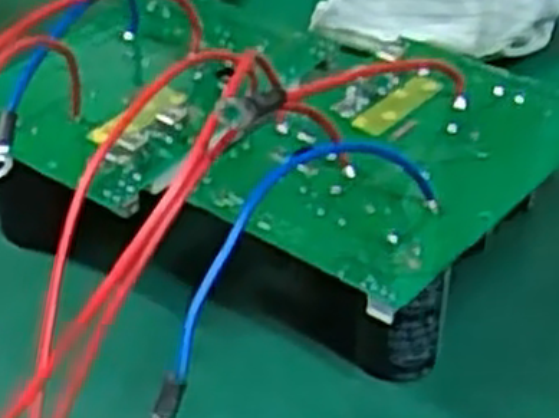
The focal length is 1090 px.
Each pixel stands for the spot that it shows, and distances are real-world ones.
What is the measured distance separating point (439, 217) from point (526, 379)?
0.230 feet

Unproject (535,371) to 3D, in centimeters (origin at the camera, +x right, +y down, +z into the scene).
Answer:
(9.8, 6.2, 42.1)

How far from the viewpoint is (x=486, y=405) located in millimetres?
407

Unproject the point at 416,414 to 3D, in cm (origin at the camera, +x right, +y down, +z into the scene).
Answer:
(5.1, 7.7, 40.7)

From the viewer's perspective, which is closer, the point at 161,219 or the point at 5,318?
the point at 161,219

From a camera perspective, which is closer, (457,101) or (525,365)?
(525,365)

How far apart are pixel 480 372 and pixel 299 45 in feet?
0.632

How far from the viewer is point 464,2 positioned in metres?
0.613

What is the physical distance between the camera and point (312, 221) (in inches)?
16.56

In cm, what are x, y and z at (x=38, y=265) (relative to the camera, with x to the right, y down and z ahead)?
(-10.8, 2.5, 48.0)

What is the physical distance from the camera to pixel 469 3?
612mm

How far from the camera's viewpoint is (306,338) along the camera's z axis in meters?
0.438

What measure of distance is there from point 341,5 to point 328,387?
27.9 centimetres

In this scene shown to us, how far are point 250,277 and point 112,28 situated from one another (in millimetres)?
146

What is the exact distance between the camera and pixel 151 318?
1.457 feet

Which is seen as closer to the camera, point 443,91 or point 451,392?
point 451,392

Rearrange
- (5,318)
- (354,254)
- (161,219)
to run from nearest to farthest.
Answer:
(161,219)
(354,254)
(5,318)

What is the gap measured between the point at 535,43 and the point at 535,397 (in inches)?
10.39

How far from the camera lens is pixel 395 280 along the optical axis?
0.389 m

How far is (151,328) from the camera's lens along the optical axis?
0.441m

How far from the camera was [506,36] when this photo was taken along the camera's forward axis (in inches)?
23.68

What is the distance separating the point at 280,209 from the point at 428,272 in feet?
0.225

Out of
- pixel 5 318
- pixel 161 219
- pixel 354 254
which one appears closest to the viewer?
pixel 161 219
